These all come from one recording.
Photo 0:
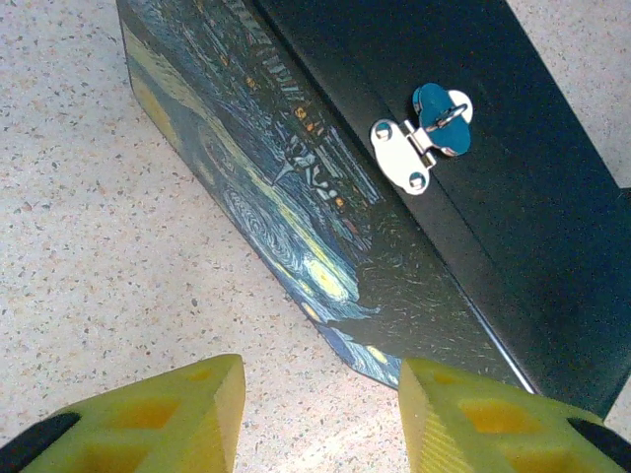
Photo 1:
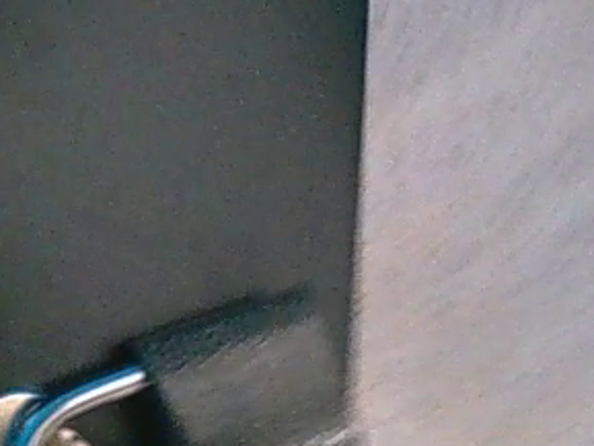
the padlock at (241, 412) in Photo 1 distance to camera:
0.11 m
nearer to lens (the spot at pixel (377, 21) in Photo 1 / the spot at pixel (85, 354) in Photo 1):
The spot at pixel (85, 354) in Photo 1
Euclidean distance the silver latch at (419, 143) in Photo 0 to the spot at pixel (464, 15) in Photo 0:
0.05 m
